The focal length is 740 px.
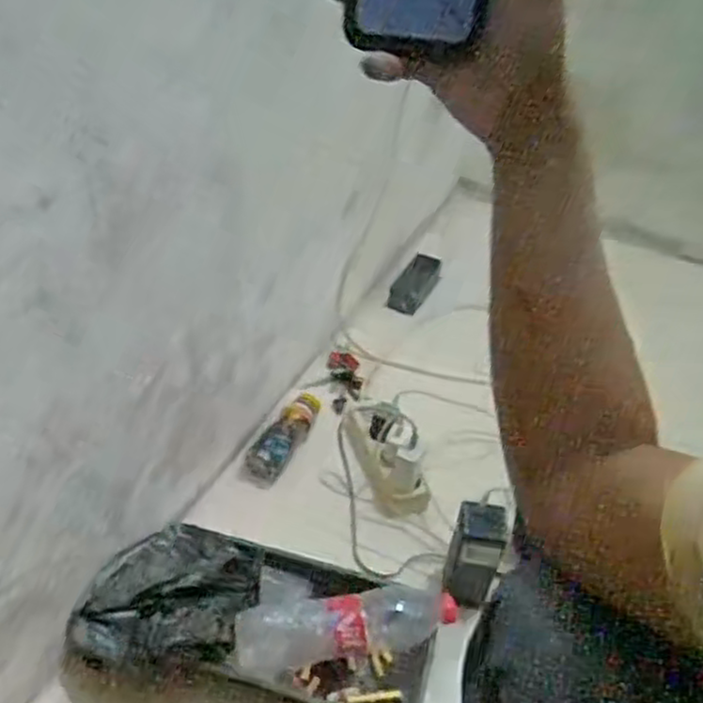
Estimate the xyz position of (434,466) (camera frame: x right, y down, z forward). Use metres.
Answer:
(0.121, 0.168, 1.075)

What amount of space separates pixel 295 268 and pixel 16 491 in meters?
0.792

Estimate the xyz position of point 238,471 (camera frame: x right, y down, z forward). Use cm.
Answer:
(-14.9, 15.7, 96.7)

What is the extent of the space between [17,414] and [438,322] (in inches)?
34.46

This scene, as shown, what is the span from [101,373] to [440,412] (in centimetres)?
52.5

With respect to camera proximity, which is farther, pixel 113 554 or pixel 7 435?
pixel 113 554

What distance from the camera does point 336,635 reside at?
75.5 cm

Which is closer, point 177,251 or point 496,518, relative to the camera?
point 496,518

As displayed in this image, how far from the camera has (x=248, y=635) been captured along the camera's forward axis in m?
0.756

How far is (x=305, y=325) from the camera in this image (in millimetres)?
1451

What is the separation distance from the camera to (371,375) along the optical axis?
3.902ft

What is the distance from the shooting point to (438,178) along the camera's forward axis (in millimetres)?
1273

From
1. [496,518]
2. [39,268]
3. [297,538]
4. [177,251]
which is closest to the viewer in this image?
[39,268]

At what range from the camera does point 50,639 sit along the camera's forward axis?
727 mm

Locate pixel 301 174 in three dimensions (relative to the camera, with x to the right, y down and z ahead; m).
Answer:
(-0.078, -0.273, 1.136)

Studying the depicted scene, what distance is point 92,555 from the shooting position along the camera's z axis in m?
0.763

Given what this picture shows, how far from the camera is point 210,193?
1136 millimetres

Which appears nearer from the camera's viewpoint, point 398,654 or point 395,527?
point 398,654

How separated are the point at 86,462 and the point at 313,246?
706 mm

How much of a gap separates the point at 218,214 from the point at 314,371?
298 millimetres

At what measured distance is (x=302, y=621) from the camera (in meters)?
0.763

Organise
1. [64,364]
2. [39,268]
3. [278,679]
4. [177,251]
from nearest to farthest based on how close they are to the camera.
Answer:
[39,268]
[64,364]
[278,679]
[177,251]

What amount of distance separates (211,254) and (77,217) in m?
0.673
